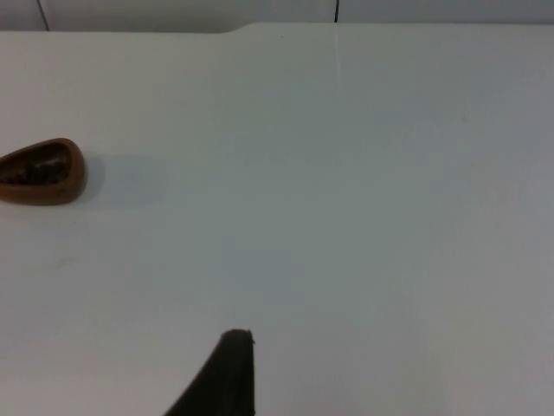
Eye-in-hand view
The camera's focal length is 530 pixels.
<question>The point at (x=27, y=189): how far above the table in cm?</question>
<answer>2.3 cm</answer>
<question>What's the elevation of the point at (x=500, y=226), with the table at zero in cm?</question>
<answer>0.0 cm</answer>
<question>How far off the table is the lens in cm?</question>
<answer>38.4 cm</answer>
